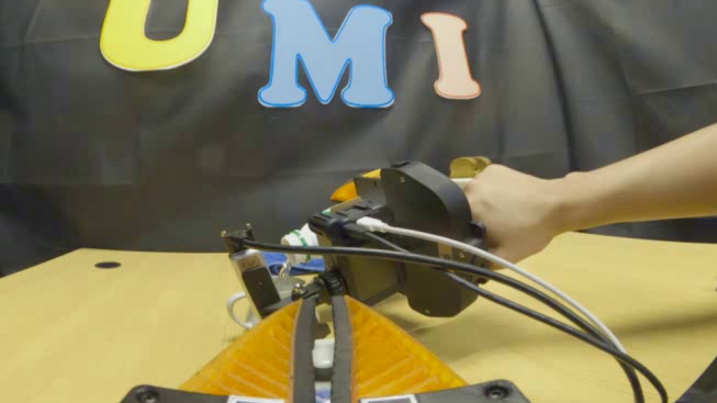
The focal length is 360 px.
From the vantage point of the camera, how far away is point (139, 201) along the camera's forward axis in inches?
28.64

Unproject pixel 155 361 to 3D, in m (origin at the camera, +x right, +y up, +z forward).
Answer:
(-0.203, -0.205, 0.294)

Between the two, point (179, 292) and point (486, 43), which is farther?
point (486, 43)

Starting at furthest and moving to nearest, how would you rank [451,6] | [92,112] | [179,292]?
[451,6] > [92,112] > [179,292]

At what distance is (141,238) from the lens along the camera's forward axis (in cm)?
74.4

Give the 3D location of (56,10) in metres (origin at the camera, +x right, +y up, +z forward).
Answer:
(-0.820, 0.550, 0.552)

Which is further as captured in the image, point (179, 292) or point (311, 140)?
point (311, 140)

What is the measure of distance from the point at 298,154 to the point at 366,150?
0.171 metres

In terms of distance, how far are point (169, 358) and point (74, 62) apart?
2.691ft

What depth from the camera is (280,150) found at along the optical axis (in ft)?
2.657

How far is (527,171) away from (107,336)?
1.058 metres

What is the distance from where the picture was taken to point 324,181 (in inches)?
33.61

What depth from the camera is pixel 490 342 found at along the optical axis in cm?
35.7

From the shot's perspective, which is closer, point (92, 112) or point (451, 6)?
point (92, 112)

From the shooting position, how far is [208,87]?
73.0cm

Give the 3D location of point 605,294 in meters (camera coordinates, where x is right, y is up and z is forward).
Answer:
(0.359, -0.171, 0.403)

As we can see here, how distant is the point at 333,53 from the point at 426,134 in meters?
0.344

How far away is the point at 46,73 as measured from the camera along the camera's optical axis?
57.9 cm

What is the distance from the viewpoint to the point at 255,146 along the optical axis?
79.0cm

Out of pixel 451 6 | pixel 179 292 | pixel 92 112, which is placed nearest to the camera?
pixel 179 292

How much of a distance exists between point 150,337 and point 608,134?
3.560 ft

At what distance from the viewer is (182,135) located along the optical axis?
2.403 ft

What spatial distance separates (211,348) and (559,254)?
64.3 centimetres
